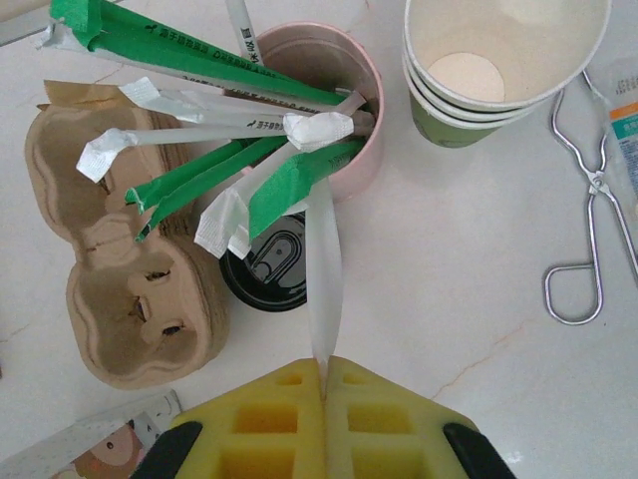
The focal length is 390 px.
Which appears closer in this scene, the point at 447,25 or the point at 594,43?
the point at 594,43

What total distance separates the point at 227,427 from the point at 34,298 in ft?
1.374

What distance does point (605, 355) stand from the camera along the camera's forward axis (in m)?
0.296

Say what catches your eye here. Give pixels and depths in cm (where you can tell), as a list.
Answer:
- pink cup (365, 153): 21.9 cm
- table (449, 299): 31.6 cm
- white wrapped straw (324, 270)

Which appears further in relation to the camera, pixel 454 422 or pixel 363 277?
pixel 363 277

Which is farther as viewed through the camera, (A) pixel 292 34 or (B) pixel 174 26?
(B) pixel 174 26

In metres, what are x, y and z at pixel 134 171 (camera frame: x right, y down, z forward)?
(-0.148, -0.055, 0.315)

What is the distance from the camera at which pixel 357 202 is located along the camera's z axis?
0.329m

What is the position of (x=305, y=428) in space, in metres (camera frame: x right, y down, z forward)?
(-0.002, 0.030, 0.063)

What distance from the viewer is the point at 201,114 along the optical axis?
0.164m

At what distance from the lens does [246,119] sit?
18.3 cm

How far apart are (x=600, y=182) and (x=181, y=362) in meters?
0.337

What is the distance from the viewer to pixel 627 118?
287 mm

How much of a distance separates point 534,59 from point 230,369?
0.324m

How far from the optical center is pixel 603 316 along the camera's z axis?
0.971 ft

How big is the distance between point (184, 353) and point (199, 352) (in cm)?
1.9

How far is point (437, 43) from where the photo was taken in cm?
25.7

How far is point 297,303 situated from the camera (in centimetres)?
30.1
